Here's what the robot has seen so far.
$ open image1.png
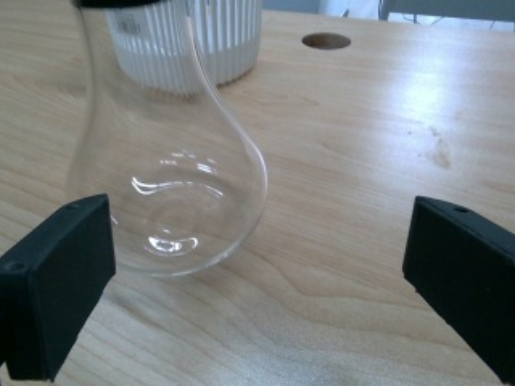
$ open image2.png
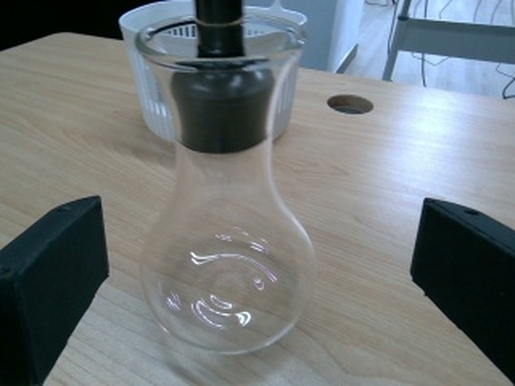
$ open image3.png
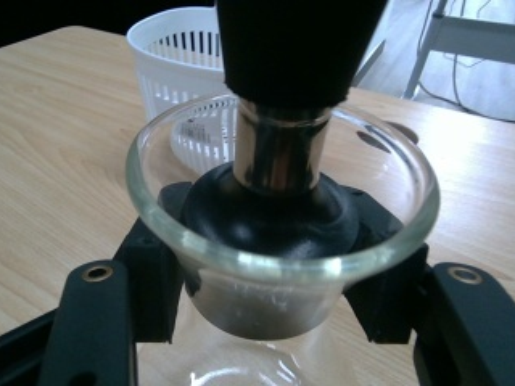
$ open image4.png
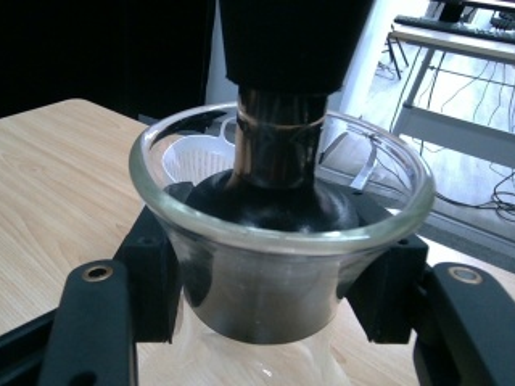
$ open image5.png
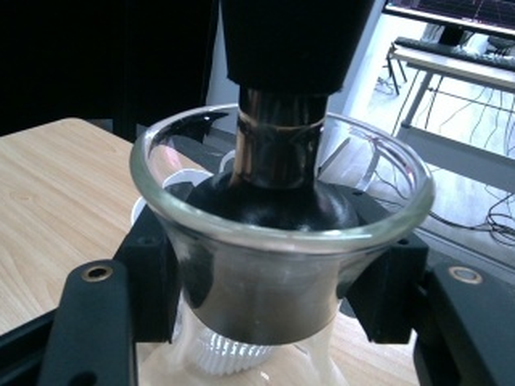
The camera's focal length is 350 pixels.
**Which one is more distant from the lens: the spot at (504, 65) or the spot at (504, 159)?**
The spot at (504, 159).

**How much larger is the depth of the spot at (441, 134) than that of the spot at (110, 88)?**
254 mm.

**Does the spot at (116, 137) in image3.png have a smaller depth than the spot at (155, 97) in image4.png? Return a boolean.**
True

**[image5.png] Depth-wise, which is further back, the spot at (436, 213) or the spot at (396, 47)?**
The spot at (436, 213).

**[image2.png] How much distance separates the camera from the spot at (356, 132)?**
351 mm.

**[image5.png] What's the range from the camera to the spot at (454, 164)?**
1695 mm.

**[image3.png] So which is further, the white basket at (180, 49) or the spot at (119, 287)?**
The white basket at (180, 49).

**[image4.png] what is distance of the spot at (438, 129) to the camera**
1690 mm.

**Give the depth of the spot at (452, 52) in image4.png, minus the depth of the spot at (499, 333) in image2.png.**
1160 mm.

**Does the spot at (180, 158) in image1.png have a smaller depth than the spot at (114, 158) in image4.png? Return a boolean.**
True

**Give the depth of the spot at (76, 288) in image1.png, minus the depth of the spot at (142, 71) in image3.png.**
-154 mm.

